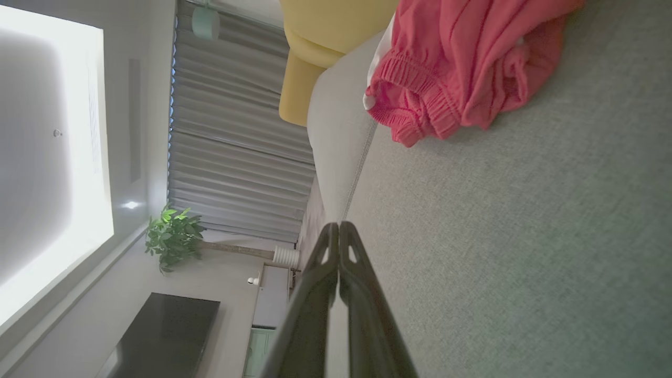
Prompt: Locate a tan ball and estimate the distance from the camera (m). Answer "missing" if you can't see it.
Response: missing

Prompt: Does this frame include the garment?
Response: yes

Prompt: Find the distance between pixel (590, 207) and the camera. Use m. Tell me briefly.
Response: 0.11 m, roughly.

Prompt: Is it pixel (385, 174) or pixel (101, 54) that's closer to the camera? Answer in a sentence.
Response: That would be pixel (385, 174).

